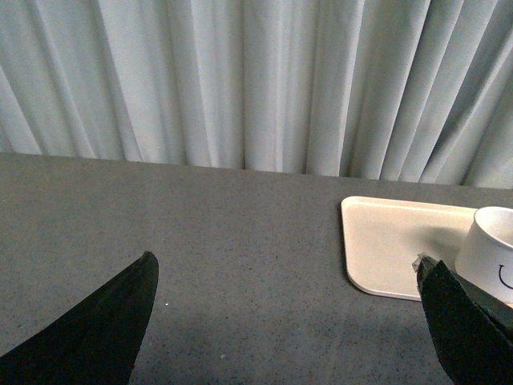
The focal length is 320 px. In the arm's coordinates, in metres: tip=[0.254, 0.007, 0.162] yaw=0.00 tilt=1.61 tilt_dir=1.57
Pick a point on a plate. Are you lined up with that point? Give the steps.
Plate: pixel (392, 240)
Where the gripper would land, going straight down: below the picture
Offset right in the picture ≈ 0.207 m
Offset up in the picture ≈ 0.320 m
Picture right, in the arm's axes = (cos(yaw), sin(yaw)) = (cos(0.00), sin(0.00)) = (1.000, 0.000)
Picture up, in the arm's axes = (-sin(yaw), cos(yaw)) = (0.000, 1.000)
Move = offset right × picture right + offset up × picture up = 0.207 × (1.000, 0.000) + 0.320 × (0.000, 1.000) = (0.207, 0.320) m
New position = tip + move = (0.254, 0.007) + (0.207, 0.320) = (0.461, 0.327) m
Length of the move = √(0.207² + 0.320²) = 0.381 m
Lined up (within 0.02 m)? 0.381 ≥ 0.02, so no
